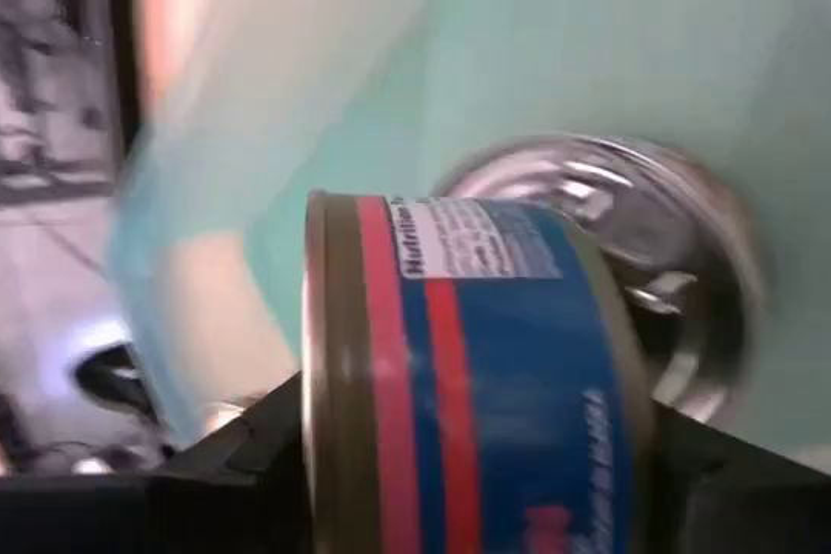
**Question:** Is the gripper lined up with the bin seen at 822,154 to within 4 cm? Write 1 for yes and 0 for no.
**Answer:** 0

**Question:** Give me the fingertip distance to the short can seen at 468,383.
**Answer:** ~5 cm.

